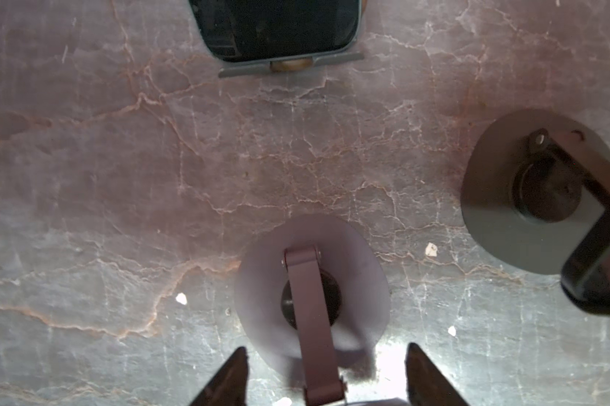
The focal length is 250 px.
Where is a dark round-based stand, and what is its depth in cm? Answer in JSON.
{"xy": [528, 211], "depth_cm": 13.2}
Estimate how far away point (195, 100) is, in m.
0.141
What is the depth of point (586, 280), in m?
0.077
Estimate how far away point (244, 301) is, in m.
0.140
